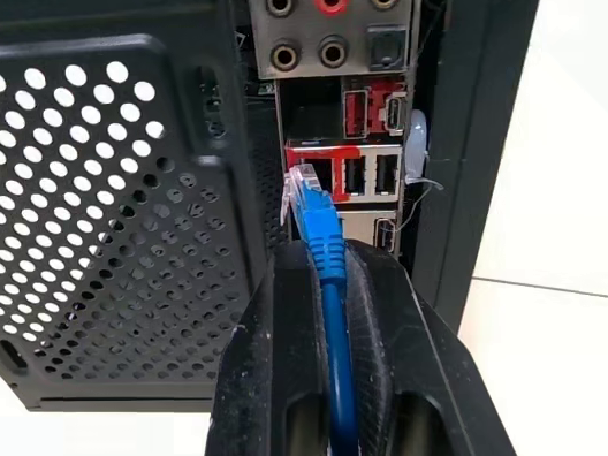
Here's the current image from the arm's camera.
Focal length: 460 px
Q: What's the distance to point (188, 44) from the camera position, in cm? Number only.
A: 10.3
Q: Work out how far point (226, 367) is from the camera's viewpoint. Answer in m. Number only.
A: 0.064
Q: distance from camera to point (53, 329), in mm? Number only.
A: 169
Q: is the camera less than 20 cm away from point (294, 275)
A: yes
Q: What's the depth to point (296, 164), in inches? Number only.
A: 4.9
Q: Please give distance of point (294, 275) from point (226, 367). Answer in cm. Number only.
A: 1.9
